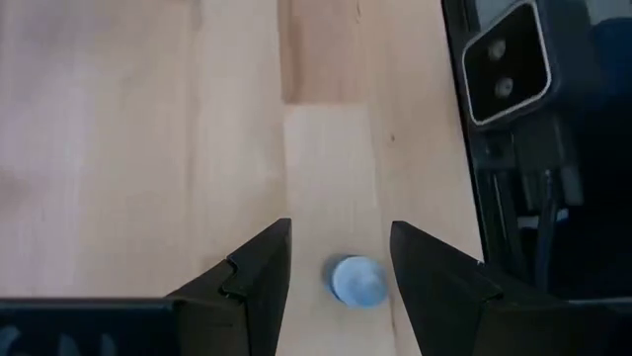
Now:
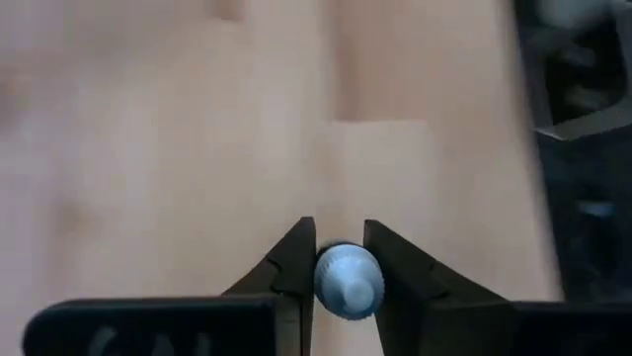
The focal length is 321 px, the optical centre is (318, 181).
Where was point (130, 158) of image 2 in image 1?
[88, 125]
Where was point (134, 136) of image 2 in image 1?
[94, 104]
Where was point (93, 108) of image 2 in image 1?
[51, 73]
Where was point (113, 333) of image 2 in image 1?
on the gripper
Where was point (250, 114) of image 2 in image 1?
[214, 90]
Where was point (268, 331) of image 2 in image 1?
on the gripper
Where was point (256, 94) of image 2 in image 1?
[221, 72]
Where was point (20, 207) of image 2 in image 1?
out of view
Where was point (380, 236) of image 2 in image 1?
on the gripper
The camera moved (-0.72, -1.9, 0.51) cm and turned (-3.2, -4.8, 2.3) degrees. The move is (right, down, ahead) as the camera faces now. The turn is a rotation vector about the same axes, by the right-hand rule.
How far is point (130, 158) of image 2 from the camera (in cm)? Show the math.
Same point in image 1: (88, 125)
Lens distortion: small
Corrected for the turn = (88, 125) rotated by (3.2, 4.8, -2.3) degrees = (122, 118)
Parallax in y = 118 - 158 = -40 px
Pixels from centre = 118 - 181 = -63 px
Depth = (focal length * move down - pixels from centre * move ahead) / parallax = (321 * (-1.9) - (-63) * 0.51) / (-40) = (-609.9 - (-32.13)) / (-40) = -577.77 / (-40) = 14.4 cm
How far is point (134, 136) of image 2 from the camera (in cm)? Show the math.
Same point in image 1: (94, 104)
Lens distortion: small
Corrected for the turn = (94, 104) rotated by (3.2, 4.8, -2.3) degrees = (126, 98)
Parallax in y = 98 - 136 = -38 px
Pixels from centre = 98 - 181 = -83 px
Depth = (focal length * move down - pixels from centre * move ahead) / parallax = (321 * (-1.9) - (-83) * 0.51) / (-38) = (-609.9 - (-42.33)) / (-38) = -567.57 / (-38) = 14.9 cm
